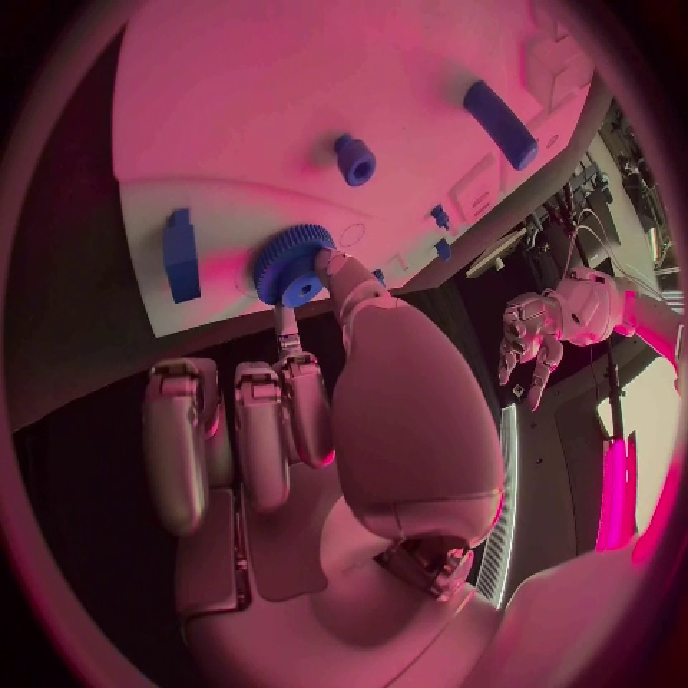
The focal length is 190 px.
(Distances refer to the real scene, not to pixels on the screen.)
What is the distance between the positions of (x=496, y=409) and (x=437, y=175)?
2.82 meters

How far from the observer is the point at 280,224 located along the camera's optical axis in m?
0.10

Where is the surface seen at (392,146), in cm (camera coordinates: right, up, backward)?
(2.8, 8.3, -7.9)

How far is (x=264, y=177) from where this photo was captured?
61 mm

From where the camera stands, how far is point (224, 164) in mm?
47

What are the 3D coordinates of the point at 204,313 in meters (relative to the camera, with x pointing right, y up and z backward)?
(-0.100, 0.018, -0.123)

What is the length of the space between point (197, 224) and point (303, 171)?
0.167 feet

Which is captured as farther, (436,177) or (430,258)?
(430,258)

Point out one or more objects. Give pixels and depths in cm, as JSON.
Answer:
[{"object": "blue gear", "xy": [294, 264], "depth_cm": 11.1}]

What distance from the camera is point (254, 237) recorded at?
95 millimetres

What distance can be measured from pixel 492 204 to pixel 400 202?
18.4 centimetres

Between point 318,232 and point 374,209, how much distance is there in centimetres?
4.6

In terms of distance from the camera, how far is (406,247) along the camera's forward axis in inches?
8.40

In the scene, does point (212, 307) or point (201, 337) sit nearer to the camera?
point (212, 307)

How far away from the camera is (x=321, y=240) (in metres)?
0.11

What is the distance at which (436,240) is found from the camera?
24.1 centimetres

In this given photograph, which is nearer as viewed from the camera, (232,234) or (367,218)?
(232,234)

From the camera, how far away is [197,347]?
16.4cm
